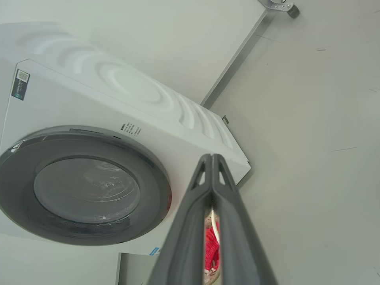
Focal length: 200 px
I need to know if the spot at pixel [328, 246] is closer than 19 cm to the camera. no
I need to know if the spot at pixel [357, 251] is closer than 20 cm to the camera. no
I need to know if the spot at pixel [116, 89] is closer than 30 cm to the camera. no
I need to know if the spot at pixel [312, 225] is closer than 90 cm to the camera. yes
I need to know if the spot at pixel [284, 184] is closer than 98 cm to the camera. yes
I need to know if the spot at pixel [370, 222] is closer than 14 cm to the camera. no
